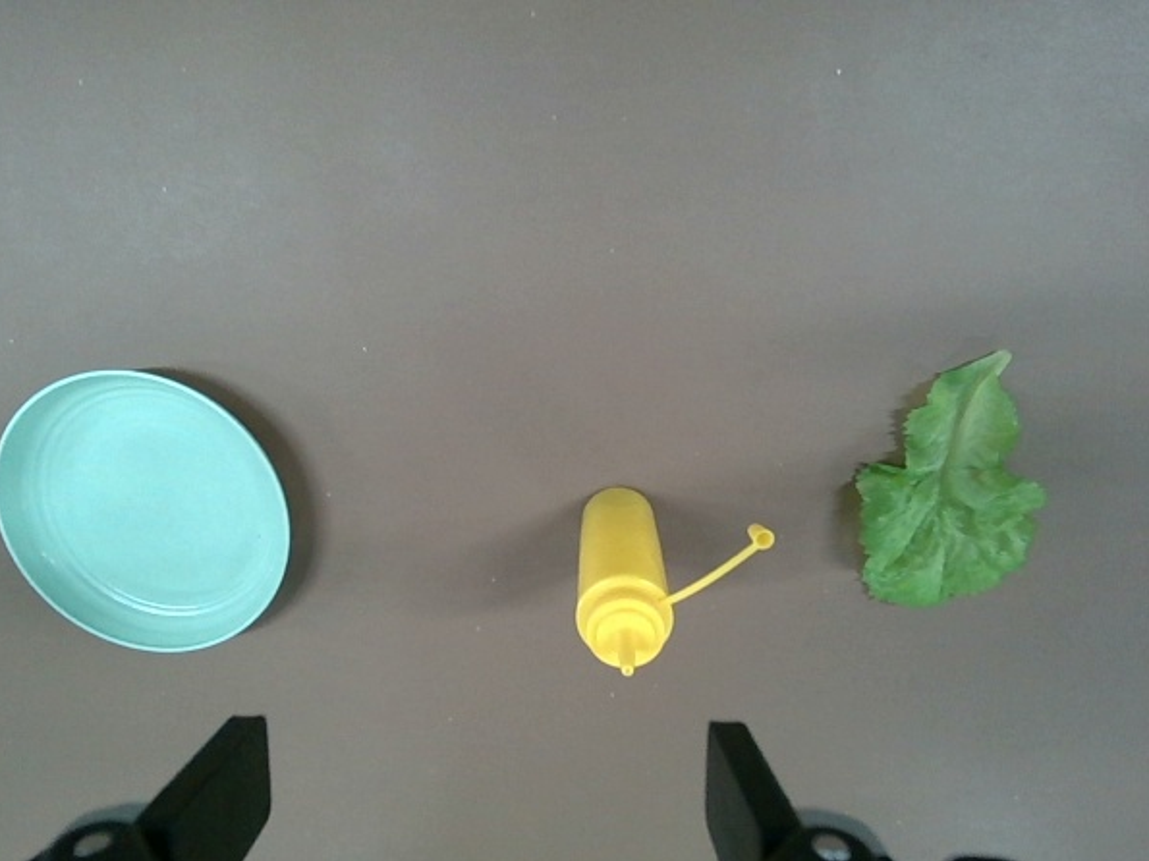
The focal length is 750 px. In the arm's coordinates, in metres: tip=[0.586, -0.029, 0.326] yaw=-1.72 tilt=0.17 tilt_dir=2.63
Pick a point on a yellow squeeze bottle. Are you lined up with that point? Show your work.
Yellow squeeze bottle: at (626, 603)
Where the gripper would land: (552, 420)
Gap right in the picture ≈ 0.040 m
Gap up in the picture ≈ -0.056 m
Picture right, in the arm's axes = (cos(yaw), sin(yaw)) = (cos(-1.72), sin(-1.72)) = (-0.149, -0.989)
Picture up, in the arm's axes = (-sin(yaw), cos(yaw)) = (0.989, -0.149)
Move = gap right × picture right + gap up × picture up = 0.040 × (-0.149, -0.989) + (-0.056) × (0.989, -0.149) = (-0.061, -0.031) m
Goal = tip + move = (0.586, -0.029) + (-0.061, -0.031) = (0.525, -0.060) m
Distance to move = √((-0.061)² + (-0.031)²) = 0.068 m
Lined up (within 0.02 m)? 0.068 ≥ 0.02, so no
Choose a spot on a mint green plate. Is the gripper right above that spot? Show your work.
Mint green plate: at (141, 512)
Where the gripper would land: (552, 420)
Gap right in the picture ≈ -0.281 m
Gap up in the picture ≈ -0.064 m
Picture right, in the arm's axes = (cos(yaw), sin(yaw)) = (cos(-1.72), sin(-1.72)) = (-0.149, -0.989)
Picture up, in the arm's axes = (-sin(yaw), cos(yaw)) = (0.989, -0.149)
Move = gap right × picture right + gap up × picture up = -0.281 × (-0.149, -0.989) + (-0.064) × (0.989, -0.149) = (-0.021, 0.287) m
Goal = tip + move = (0.586, -0.029) + (-0.021, 0.287) = (0.565, 0.258) m
Distance to move = √((-0.021)² + 0.287²) = 0.288 m
Lined up (within 0.02 m)? 0.288 ≥ 0.02, so no
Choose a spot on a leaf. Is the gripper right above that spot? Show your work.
Leaf: at (949, 526)
Where the gripper would land: (552, 420)
Gap right in the picture ≈ 0.255 m
Gap up in the picture ≈ -0.066 m
Picture right, in the arm's axes = (cos(yaw), sin(yaw)) = (cos(-1.72), sin(-1.72)) = (-0.149, -0.989)
Picture up, in the arm's axes = (-sin(yaw), cos(yaw)) = (0.989, -0.149)
Move = gap right × picture right + gap up × picture up = 0.255 × (-0.149, -0.989) + (-0.066) × (0.989, -0.149) = (-0.103, -0.242) m
Goal = tip + move = (0.586, -0.029) + (-0.103, -0.242) = (0.483, -0.271) m
Distance to move = √((-0.103)² + (-0.242)²) = 0.263 m
Lined up (within 0.02 m)? 0.263 ≥ 0.02, so no
